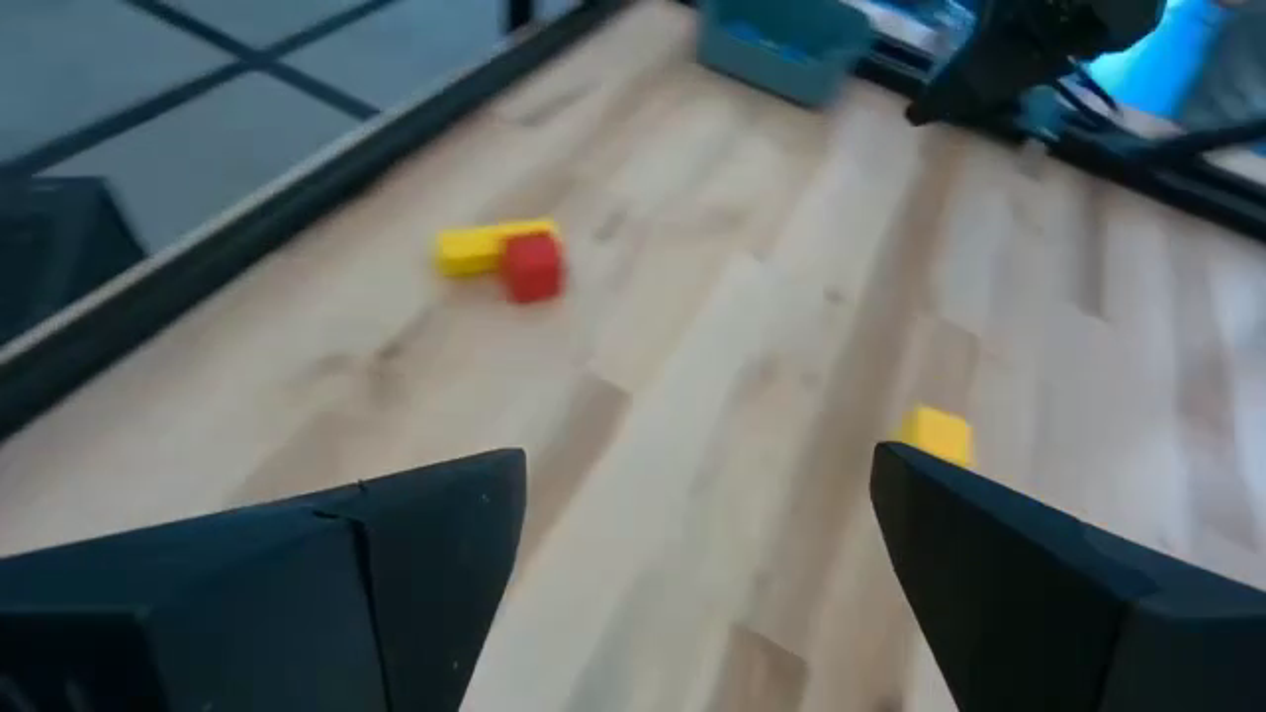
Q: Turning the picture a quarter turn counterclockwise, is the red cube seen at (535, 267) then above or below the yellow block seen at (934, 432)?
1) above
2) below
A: 2) below
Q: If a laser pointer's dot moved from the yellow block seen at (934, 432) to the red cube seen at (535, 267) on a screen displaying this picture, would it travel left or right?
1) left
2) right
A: 1) left
